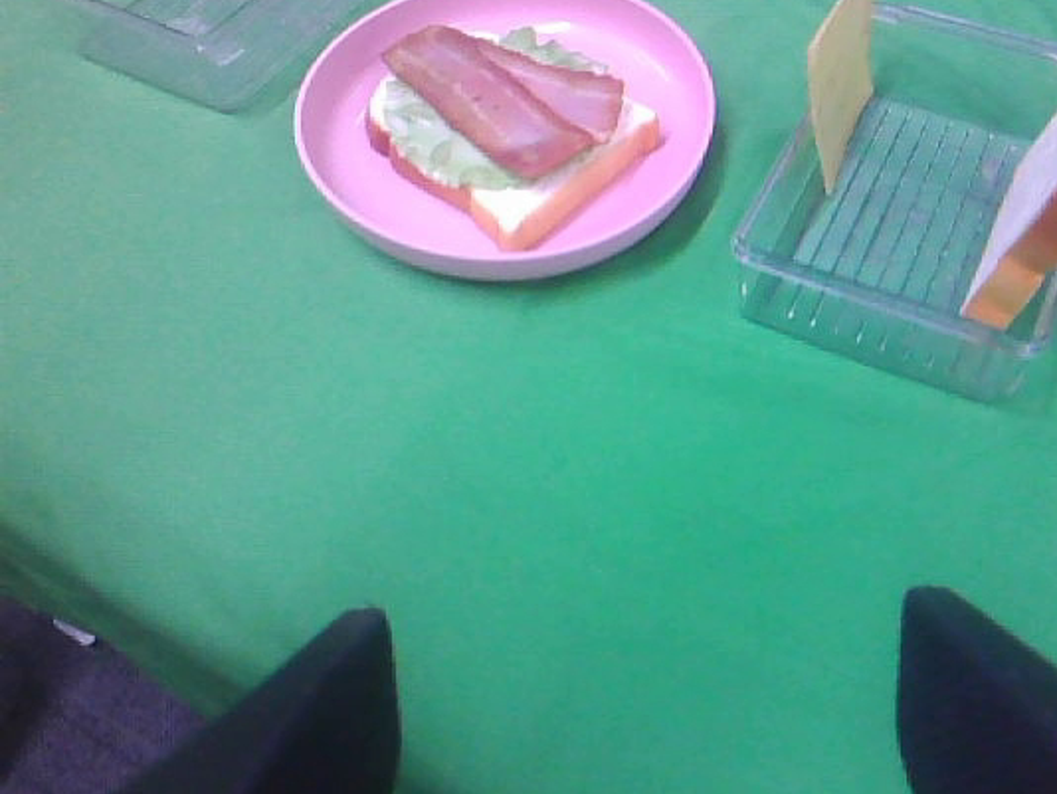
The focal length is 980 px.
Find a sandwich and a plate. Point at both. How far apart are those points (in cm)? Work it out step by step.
Sandwich: pixel (511, 127), depth ≈ 47.8 cm
Plate: pixel (600, 20), depth ≈ 54.7 cm
Difference across the image ≈ 8.8 cm
Depth difference = 54.7 - 47.8 = 6.9 cm
Total distance = √(difference across the image² + depth difference²) = √(8.8² + 6.9²) = 11.2 cm
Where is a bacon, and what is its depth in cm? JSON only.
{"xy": [481, 99], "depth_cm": 48.9}
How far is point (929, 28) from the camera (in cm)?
51.0
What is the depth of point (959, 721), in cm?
10.1
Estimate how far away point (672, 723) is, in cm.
35.2
